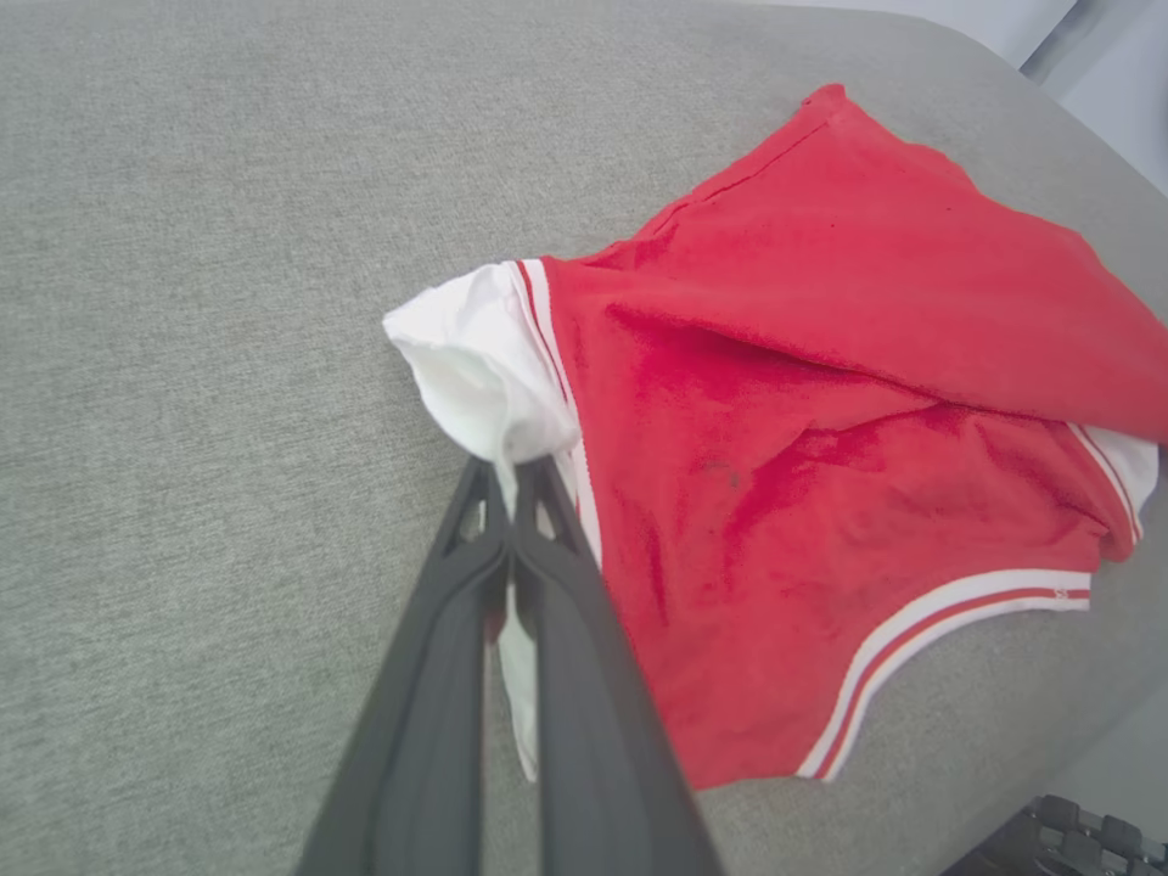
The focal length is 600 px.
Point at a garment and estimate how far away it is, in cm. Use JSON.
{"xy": [858, 391], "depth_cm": 22.4}
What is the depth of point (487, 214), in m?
0.252
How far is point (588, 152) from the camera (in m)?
0.288
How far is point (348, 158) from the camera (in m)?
0.255
